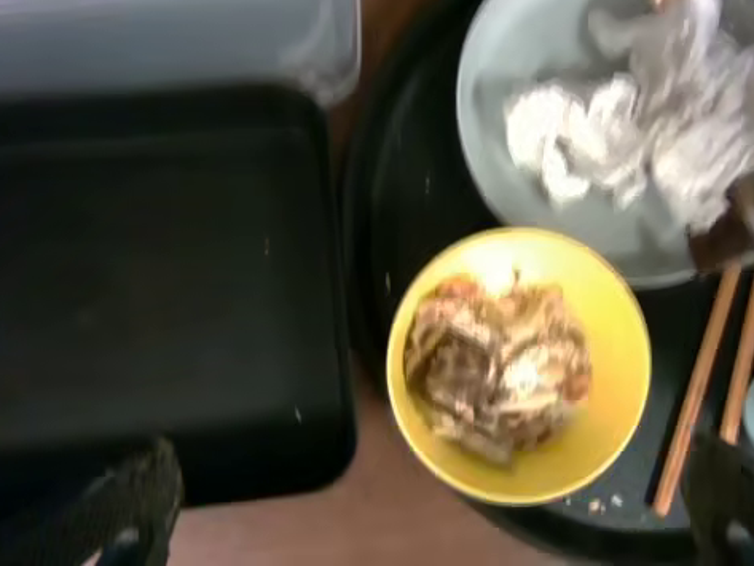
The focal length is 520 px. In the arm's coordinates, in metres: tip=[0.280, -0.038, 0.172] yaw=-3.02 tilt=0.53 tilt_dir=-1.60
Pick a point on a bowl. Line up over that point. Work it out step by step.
Bowl: pixel (518, 367)
Spot straight below the gripper: (405, 373)
Error right in the picture ≈ 0.055 m
Error up in the picture ≈ 0.002 m
Picture right, in the arm's axes = (cos(yaw), sin(yaw)) = (cos(-3.02), sin(-3.02)) = (-0.993, -0.121)
Picture up, in the arm's axes = (-sin(yaw), cos(yaw)) = (0.121, -0.993)
Move = error right × picture right + error up × picture up = 0.055 × (-0.993, -0.121) + 0.002 × (0.121, -0.993) = (-0.054, -0.009) m
New position = tip + move = (0.280, -0.038) + (-0.054, -0.009) = (0.226, -0.047) m
Length of the move = √((-0.054)² + (-0.009)²) = 0.055 m
Lined up already (within 0.02 m)? 0.055 ≥ 0.02, so no
